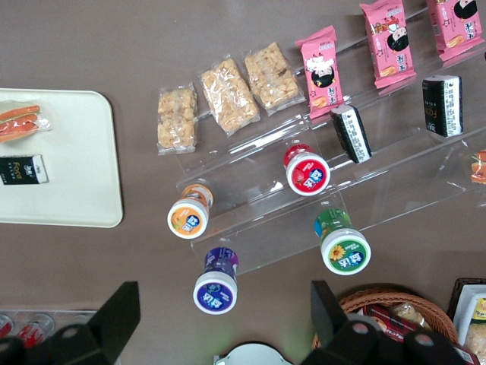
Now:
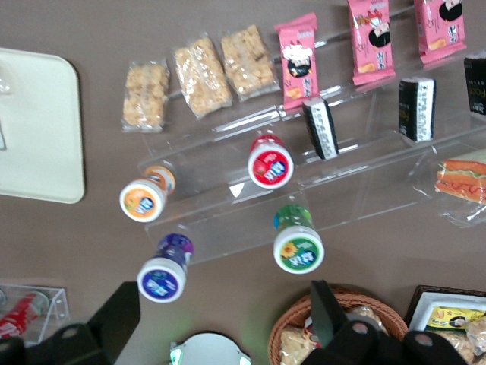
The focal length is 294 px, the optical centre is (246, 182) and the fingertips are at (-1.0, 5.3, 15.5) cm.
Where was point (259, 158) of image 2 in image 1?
[297, 168]
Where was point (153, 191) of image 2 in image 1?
[197, 208]
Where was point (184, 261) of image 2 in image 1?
[234, 273]
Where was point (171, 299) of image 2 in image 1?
[226, 310]
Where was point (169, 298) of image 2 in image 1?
[224, 309]
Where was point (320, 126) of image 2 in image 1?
[351, 132]
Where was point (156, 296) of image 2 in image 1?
[212, 308]
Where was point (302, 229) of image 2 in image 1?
[347, 231]
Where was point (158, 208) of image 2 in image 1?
[203, 224]
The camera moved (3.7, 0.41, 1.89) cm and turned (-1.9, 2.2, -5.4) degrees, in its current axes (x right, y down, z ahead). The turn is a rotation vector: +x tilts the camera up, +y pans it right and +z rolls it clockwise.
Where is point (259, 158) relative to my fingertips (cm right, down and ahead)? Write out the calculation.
Match in image 1: (297, 168)
Lens distortion: small
With the camera's turn undone = (297, 168) rotated by (1.9, -2.2, 5.4) degrees = (287, 163)
Shift in x = 287 - 259 = 28 px
Pixels from centre = 287 - 246 = 41 px
Depth = (focal length × move right - pixels from centre × move ahead) / shift = (294 × 3.7 - 41 × 1.89) / 28 = (1087.8 - 77.49) / 28 = 1010.31 / 28 = 36.1 cm
Right of the camera = (x - centre x) × depth / focal length = (259 - 246) × 36.1 / 294 = 1.6 cm
Down from the camera = (y - centre y) × depth / focal length = (158 - 182) × 36.1 / 294 = -2.9 cm
Offset = (right, down, depth) - fingertips = (1.6, -2.9, 36.1) - (-1.0, 5.3, 15.5) = (2.6, -8.2, 20.6) cm
Is that point where the fingertips would close? no
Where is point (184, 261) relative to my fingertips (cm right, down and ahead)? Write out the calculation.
Match in image 1: (234, 273)
Lens distortion: small
With the camera's turn undone = (234, 273) rotated by (1.9, -2.2, 5.4) degrees = (215, 261)
Shift in x = 215 - 184 = 31 px
Pixels from centre = 215 - 246 = -31 px
Depth = (focal length × move right - pixels from centre × move ahead) / shift = (294 × 3.7 - (-31) × 1.89) / 31 = (1087.8 - (-58.59)) / 31 = 1146.39 / 31 = 37.0 cm
Right of the camera = (x - centre x) × depth / focal length = (184 - 246) × 37.0 / 294 = -7.8 cm
Down from the camera = (y - centre y) × depth / focal length = (261 - 182) × 37.0 / 294 = 9.9 cm
Offset = (right, down, depth) - fingertips = (-7.8, 9.9, 37.0) - (-1.0, 5.3, 15.5) = (-6.8, 4.6, 21.5) cm
Is that point where the fingertips would close? no
